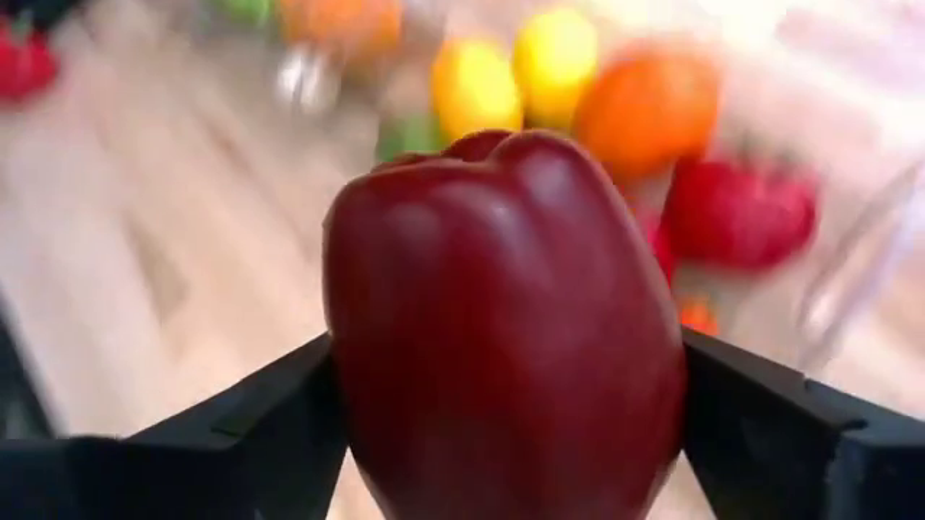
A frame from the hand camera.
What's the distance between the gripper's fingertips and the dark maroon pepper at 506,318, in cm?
4.9 cm.
